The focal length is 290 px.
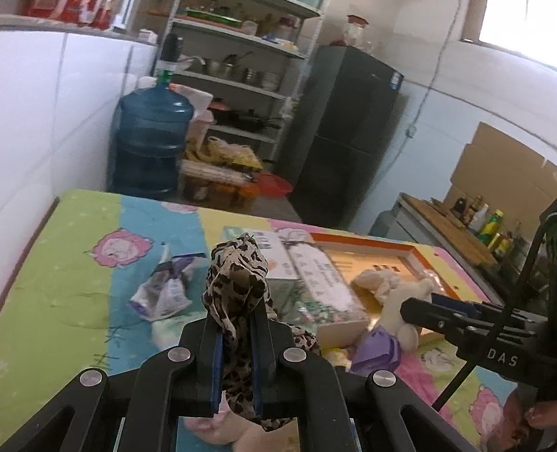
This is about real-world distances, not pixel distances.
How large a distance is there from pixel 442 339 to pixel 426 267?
191 mm

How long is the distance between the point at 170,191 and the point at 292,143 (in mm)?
1474

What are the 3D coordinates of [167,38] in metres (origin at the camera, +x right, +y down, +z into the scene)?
(-0.341, -0.617, 0.740)

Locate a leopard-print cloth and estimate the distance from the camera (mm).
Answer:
[236,278], 100 mm

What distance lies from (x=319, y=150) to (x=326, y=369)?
83.70 inches

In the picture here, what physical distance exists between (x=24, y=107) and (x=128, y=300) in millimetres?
258

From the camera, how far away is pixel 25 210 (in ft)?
0.864

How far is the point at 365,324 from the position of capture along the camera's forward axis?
1.004 ft

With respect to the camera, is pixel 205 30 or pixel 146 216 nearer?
pixel 146 216

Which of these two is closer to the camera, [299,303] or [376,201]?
[299,303]

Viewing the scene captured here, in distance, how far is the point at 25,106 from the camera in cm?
20.9

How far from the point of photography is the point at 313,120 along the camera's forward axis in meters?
2.041

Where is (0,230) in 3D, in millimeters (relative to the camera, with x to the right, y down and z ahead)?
(-295, 6, 198)

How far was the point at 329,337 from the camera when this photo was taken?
29.3cm

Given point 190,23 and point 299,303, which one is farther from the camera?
point 190,23

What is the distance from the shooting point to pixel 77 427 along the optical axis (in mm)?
38

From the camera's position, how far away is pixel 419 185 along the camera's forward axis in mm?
1984

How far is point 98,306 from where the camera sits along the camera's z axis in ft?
0.809
